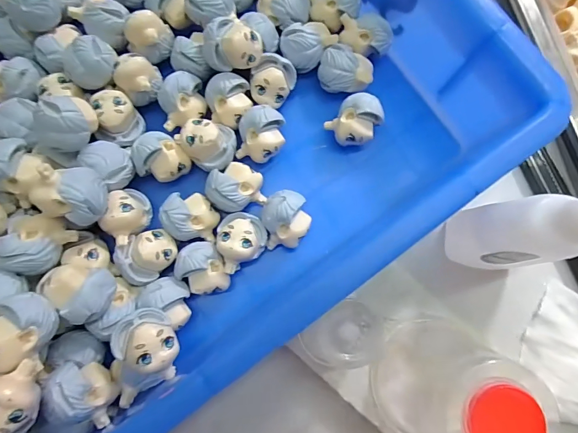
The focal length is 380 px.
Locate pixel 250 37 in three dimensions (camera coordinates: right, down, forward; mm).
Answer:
(-18, -86, 184)

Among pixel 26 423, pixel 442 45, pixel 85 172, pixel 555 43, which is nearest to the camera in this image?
pixel 26 423

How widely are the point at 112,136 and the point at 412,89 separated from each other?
0.17 metres

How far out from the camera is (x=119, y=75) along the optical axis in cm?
18.5

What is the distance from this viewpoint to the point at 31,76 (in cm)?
18.8

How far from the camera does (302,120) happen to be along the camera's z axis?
0.21 meters

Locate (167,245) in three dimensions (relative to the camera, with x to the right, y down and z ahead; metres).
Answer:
(-0.058, 0.014, 0.181)

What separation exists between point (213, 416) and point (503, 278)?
169 millimetres

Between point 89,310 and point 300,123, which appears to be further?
point 300,123

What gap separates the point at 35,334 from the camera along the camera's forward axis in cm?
14.1

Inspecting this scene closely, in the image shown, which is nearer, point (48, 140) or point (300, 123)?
point (48, 140)

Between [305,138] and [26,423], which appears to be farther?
[305,138]

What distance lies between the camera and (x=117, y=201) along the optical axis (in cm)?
17.4

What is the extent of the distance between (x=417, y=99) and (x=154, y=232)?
162 millimetres

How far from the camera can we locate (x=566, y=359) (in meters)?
0.20

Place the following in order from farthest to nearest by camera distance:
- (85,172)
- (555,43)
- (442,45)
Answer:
(555,43) > (442,45) > (85,172)

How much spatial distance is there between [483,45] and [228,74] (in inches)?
4.71

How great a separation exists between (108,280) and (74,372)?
37 millimetres

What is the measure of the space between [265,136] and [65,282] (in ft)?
0.35

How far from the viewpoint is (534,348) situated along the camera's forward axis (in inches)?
7.90

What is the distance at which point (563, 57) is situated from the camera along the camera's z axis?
21.5 centimetres

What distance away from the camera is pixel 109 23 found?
19.3cm

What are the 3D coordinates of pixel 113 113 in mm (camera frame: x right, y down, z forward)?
(-84, -49, 182)
